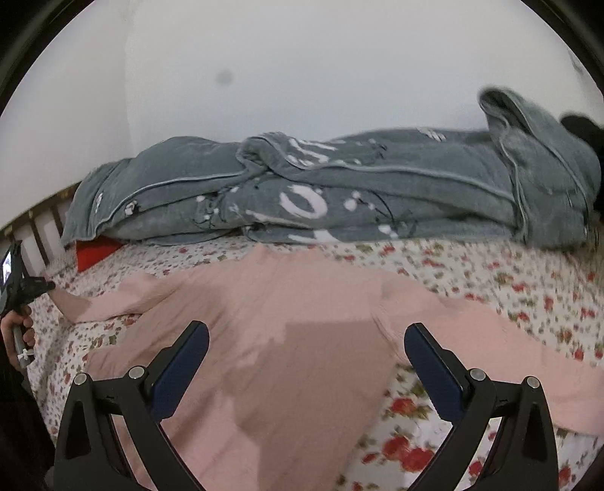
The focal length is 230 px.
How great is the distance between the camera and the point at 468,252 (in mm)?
343

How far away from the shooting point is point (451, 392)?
61mm

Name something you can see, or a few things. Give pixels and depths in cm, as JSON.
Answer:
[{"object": "rumpled grey blanket", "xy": [340, 201], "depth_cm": 43.4}, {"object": "flowered bed sheet", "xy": [491, 278], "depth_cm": 27.2}, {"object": "pink knit sweater", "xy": [286, 332], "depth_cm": 25.4}]

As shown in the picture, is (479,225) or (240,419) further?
(479,225)

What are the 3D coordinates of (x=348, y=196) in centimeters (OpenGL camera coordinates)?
(7.9, 11.5, -43.0)

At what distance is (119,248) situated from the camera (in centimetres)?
69.6

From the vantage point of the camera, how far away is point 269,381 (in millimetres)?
195

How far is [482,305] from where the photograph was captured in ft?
0.672

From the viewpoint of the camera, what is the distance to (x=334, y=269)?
362 mm

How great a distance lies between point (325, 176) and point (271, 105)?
46.1cm

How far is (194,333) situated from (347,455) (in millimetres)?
137

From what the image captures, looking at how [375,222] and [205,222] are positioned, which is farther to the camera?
[205,222]

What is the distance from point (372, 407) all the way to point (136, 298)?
16.83 inches

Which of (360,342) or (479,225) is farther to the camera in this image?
(479,225)

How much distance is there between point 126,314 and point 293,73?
0.826 metres

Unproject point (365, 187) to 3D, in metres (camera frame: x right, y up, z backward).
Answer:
(0.110, 0.130, -0.417)

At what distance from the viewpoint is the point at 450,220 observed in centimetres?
38.9

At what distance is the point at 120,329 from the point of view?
0.283 meters
